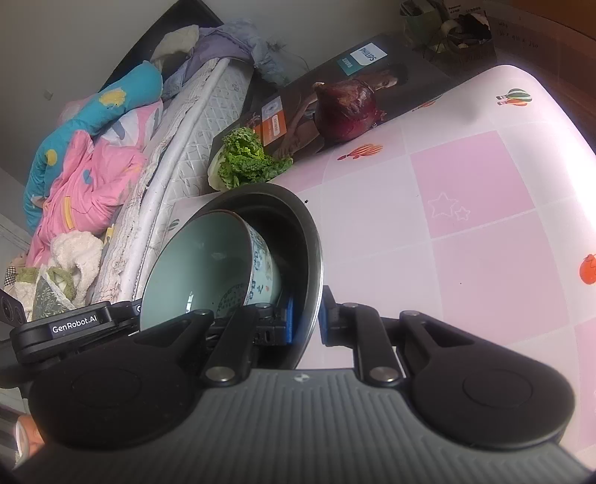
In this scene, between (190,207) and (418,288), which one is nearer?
(418,288)

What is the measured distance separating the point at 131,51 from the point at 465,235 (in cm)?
191.0

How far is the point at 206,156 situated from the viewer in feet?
2.78

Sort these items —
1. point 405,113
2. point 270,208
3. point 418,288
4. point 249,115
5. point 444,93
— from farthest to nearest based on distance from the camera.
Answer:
point 249,115 > point 405,113 > point 444,93 > point 418,288 > point 270,208

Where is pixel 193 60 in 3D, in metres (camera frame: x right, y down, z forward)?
(-0.500, -0.771, 1.044)

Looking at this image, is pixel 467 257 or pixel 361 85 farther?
pixel 361 85

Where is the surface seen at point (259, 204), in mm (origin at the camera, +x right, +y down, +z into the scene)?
(-28, -15, 179)

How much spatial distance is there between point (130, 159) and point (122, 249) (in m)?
0.35

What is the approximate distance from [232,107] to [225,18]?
69.1cm

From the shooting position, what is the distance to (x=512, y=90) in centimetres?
23.0

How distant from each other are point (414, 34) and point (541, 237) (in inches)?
53.13

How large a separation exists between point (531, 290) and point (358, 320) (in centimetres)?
15.8

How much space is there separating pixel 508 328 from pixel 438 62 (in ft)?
4.13

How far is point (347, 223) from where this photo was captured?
0.890 feet

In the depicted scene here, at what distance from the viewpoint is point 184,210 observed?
1.746 feet

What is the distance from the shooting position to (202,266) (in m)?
0.19

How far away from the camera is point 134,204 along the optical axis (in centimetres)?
57.5

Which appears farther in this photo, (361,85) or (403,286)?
(361,85)

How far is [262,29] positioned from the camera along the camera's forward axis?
1266 millimetres

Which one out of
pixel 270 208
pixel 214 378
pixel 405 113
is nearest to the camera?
pixel 214 378

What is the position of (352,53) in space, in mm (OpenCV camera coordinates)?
(119, -409, 552)

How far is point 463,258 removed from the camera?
0.19 metres

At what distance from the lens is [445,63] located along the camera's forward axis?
3.105 feet
